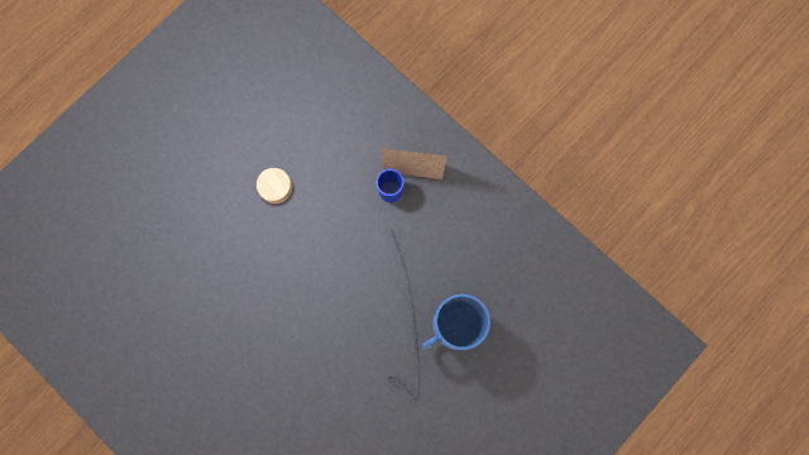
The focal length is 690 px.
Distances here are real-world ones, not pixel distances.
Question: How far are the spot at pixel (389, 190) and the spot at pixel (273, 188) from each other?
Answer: 8 inches.

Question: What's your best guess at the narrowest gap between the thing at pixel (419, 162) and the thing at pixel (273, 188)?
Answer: 6 inches.

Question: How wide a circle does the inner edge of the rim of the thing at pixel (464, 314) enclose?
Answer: 3 inches.

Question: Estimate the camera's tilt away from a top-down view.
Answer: 10 degrees.

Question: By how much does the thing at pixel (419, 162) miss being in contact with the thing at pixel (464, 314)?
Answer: 8 inches.

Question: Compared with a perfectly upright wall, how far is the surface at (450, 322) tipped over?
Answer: 90 degrees.

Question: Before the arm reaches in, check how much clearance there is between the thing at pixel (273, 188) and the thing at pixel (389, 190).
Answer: 6 inches.

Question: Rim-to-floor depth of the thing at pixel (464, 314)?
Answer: 4 inches.

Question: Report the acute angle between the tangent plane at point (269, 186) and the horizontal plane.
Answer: 0 degrees.

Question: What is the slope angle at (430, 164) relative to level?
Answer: 90 degrees.

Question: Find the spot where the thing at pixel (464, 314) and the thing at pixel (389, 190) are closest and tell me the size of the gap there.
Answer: 7 inches.

